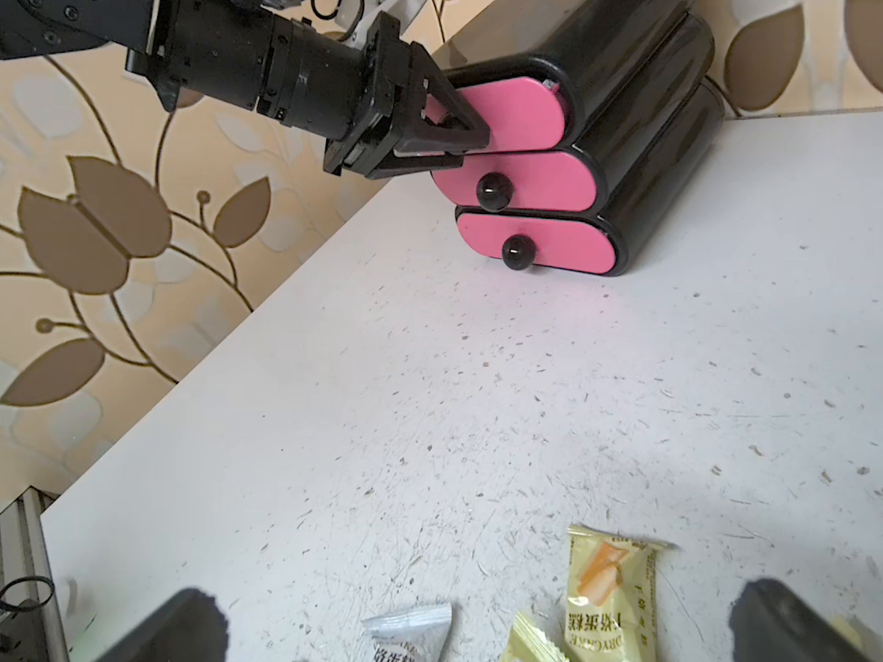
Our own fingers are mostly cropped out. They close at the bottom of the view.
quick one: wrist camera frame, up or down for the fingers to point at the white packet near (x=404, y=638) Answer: Go down.
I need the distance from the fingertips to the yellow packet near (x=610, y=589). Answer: 19.8 centimeters from the fingertips.
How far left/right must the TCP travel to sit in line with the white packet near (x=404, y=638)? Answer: Something like 3.6 centimeters left.
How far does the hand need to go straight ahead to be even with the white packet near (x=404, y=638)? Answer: About 13.6 centimeters along the axis.
